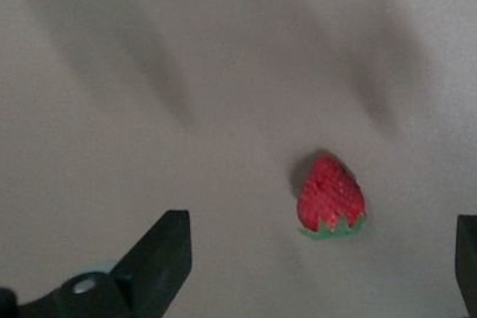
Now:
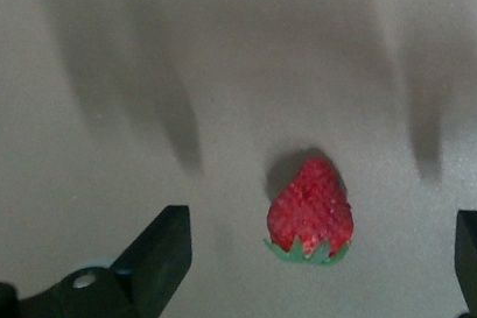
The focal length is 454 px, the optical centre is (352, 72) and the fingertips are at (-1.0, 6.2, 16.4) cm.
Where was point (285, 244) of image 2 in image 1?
[313, 226]
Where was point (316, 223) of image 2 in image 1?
[331, 203]
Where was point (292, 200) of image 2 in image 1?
[309, 192]
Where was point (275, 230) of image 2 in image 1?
[303, 218]
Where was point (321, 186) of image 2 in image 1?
[329, 176]
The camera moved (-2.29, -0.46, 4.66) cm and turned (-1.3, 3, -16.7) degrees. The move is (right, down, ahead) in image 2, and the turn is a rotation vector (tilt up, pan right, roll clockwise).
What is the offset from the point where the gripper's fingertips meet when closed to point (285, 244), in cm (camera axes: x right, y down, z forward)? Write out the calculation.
Same point in image 1: (313, 226)
Lens distortion: small
Without the rotation = (313, 226) rotated by (1.3, -3, 16.7) degrees = (248, 195)
Shift in y = 195 − 244 = -49 px
Pixels from centre = 195 − 72 = 123 px
Depth = (focal length × move down − pixels from centre × move ahead) / shift = (454 × (-0.46) − 123 × 4.66) / (-49) = (-208.84 − 573.18) / (-49) = -782.02 / (-49) = 16.0 cm
Right of the camera = (x − centre x) × depth / focal length = (285 − 352) × 16.0 / 454 = -2.4 cm
Down from the camera = (y − centre y) × depth / focal length = (244 − 72) × 16.0 / 454 = 6.1 cm
Offset = (right, down, depth) − fingertips = (-2.4, 6.1, 16.0) − (-1.0, 6.2, 16.4) = (-1.4, -0.1, -0.4) cm
Between the fingers? yes
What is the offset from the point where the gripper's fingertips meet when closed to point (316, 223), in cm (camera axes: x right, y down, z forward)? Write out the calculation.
Same point in image 1: (331, 203)
Lens distortion: small
Without the rotation = (331, 203) rotated by (1.3, -3, 16.7) degrees = (272, 178)
Shift in y = 178 − 223 = -45 px
Pixels from centre = 178 − 72 = 106 px
Depth = (focal length × move down − pixels from centre × move ahead) / shift = (454 × (-0.46) − 106 × 4.66) / (-45) = (-208.84 − 493.96) / (-45) = -702.8 / (-45) = 15.6 cm
Right of the camera = (x − centre x) × depth / focal length = (316 − 352) × 15.6 / 454 = -1.2 cm
Down from the camera = (y − centre y) × depth / focal length = (223 − 72) × 15.6 / 454 = 5.2 cm
Offset = (right, down, depth) − fingertips = (-1.2, 5.2, 15.6) − (-1.0, 6.2, 16.4) = (-0.2, -1.0, -0.8) cm
Between the fingers? maybe
